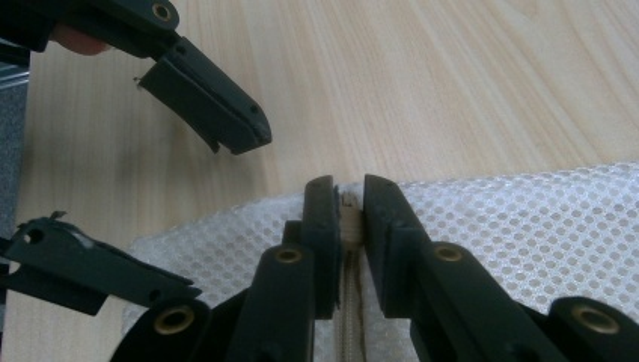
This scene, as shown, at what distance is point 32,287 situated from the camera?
7.7 centimetres

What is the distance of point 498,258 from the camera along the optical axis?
11.6 cm

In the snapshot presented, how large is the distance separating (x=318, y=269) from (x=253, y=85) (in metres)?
0.10

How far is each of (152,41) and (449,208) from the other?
11.3cm

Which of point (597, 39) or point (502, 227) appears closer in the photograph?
point (502, 227)

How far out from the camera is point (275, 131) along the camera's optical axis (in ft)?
0.45

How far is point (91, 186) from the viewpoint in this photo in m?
0.14

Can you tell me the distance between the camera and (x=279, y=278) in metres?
0.06

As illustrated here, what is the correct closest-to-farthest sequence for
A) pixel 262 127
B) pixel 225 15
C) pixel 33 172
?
pixel 262 127
pixel 33 172
pixel 225 15

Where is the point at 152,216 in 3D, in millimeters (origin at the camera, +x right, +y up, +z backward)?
(-66, -14, -130)

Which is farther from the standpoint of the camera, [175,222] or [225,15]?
[225,15]

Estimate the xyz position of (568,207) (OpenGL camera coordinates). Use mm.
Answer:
(91, -10, -118)

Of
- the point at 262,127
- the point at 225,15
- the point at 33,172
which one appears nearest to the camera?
the point at 262,127

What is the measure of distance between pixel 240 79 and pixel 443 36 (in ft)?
0.31

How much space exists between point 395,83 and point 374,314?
0.309ft

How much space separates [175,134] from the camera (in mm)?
141

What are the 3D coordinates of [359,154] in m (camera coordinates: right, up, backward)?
(0.016, 0.010, -0.132)

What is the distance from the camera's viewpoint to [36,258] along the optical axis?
72 mm

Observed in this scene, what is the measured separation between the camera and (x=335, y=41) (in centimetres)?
15.1

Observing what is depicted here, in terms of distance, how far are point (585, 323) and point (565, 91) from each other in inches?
4.61

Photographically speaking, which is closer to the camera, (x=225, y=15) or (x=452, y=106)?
(x=452, y=106)

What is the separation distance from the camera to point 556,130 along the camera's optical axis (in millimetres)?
129

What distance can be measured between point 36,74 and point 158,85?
0.10 m
